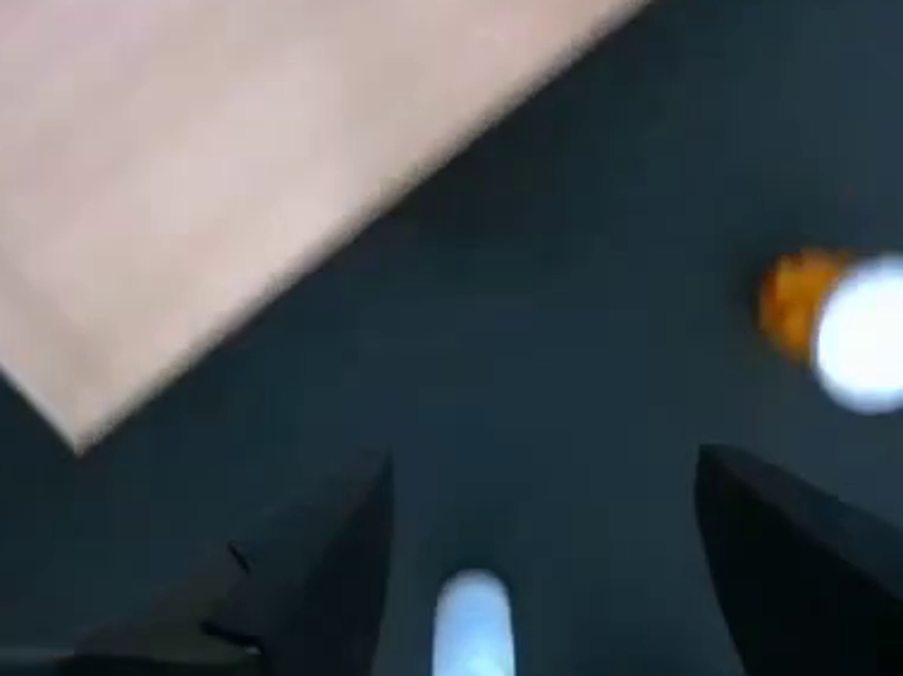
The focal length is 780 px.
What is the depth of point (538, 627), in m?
0.357
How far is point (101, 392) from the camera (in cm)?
27.7
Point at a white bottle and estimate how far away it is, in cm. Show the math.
Position in the image: (474, 643)
Edge pixels: (433, 654), (514, 654)
Size in the image = 514 − 433 = 81 px
True size ≈ 3.2 cm
Depth = focal length × true size ÷ size in the image = 780 × 3.2 ÷ 81 = 30.8 cm
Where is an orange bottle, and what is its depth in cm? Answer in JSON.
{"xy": [854, 326], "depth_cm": 25.8}
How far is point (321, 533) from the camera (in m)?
0.078
